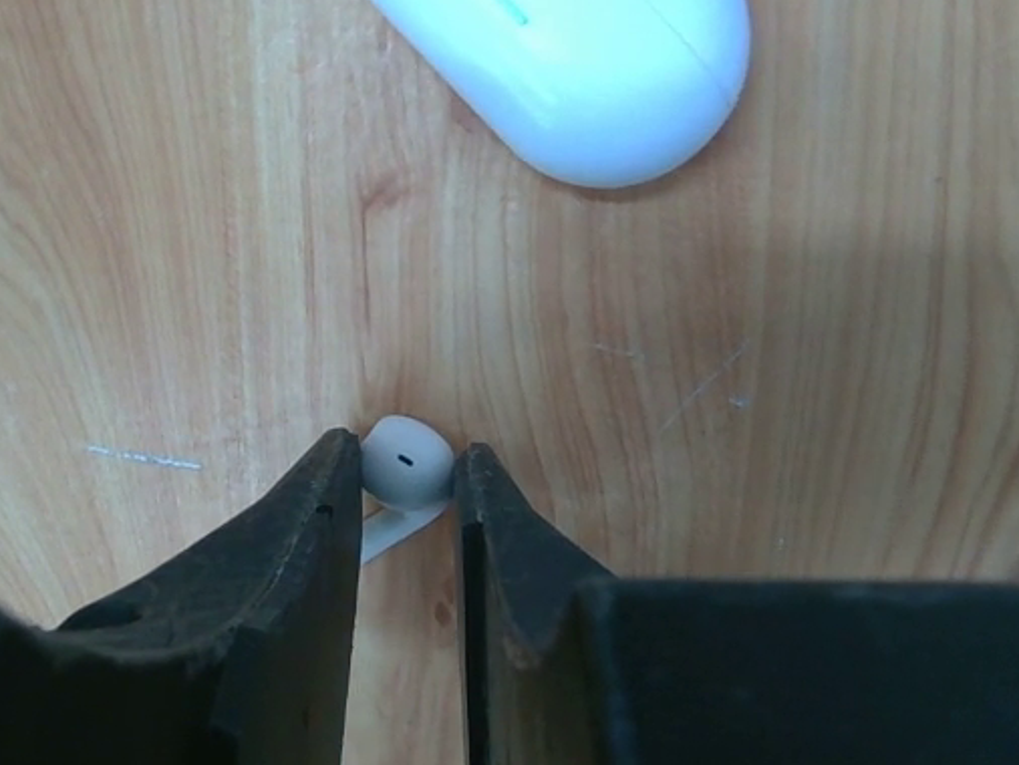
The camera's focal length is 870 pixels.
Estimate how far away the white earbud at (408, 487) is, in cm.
16.1
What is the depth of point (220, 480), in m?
0.16
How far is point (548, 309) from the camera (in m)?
0.15
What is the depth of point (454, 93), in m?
0.14
